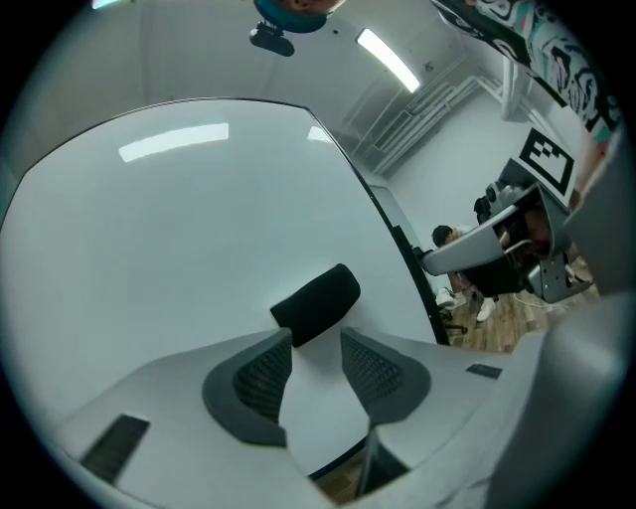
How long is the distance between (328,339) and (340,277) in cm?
8.2

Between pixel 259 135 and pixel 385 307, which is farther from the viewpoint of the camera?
pixel 259 135

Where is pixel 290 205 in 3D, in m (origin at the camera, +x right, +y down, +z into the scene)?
(-0.044, -0.077, 0.233)

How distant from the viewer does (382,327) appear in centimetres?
21.8

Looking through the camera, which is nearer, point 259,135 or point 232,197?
point 232,197

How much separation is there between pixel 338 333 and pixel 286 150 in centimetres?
36.0

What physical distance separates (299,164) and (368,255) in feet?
0.76

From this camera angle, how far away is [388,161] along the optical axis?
284.6 centimetres

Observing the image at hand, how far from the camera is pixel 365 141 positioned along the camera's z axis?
276.6cm

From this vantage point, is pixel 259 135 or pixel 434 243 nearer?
pixel 259 135

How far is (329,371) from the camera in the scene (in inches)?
6.33

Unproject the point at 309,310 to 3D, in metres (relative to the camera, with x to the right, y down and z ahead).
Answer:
(-0.008, 0.060, 0.150)

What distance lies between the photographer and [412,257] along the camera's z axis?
31.6 centimetres

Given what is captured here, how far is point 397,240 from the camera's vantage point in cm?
32.3

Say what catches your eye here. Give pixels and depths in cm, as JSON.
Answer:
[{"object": "eraser", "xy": [316, 304], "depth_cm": 15.5}]

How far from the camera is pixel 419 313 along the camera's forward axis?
27.1cm

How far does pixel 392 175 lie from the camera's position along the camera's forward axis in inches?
121.68
